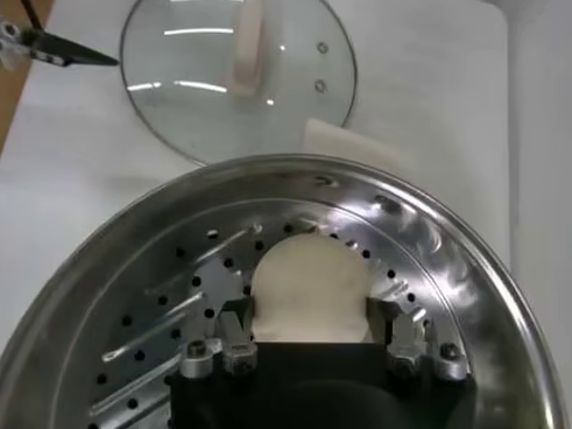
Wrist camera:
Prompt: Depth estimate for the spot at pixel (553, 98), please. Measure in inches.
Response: 18.4 inches

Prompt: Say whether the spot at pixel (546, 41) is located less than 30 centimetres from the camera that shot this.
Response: no

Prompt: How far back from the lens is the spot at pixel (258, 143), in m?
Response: 0.438 metres

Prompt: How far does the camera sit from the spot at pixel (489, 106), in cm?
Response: 51.8 centimetres

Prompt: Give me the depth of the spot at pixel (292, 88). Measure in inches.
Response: 18.3 inches

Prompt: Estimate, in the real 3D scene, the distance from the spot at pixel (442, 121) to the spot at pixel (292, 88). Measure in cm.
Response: 20.2 centimetres

